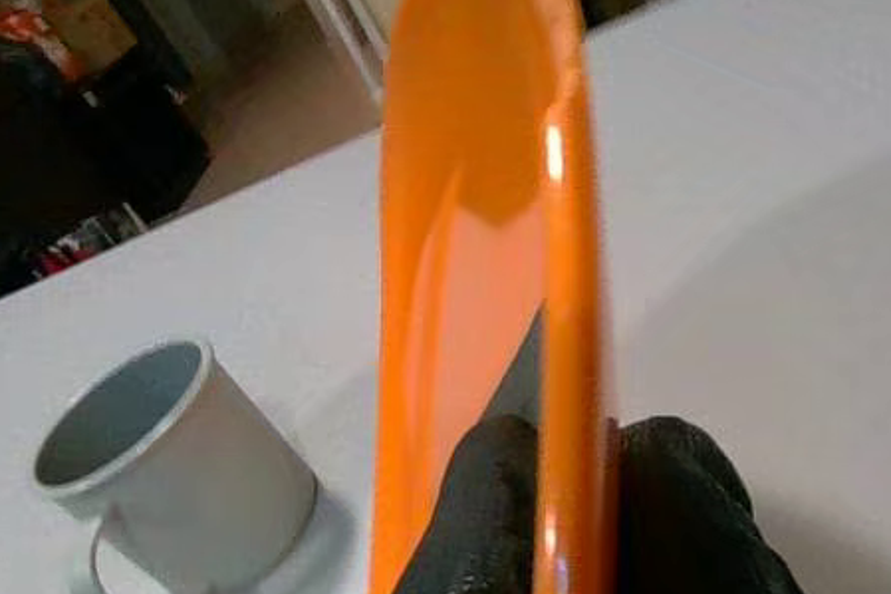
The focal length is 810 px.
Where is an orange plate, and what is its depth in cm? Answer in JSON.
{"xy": [489, 189], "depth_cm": 17.5}
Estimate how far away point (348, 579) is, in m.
0.305
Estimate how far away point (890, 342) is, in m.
0.272
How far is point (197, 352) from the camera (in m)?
0.324
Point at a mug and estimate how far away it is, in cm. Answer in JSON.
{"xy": [163, 453], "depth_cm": 28.4}
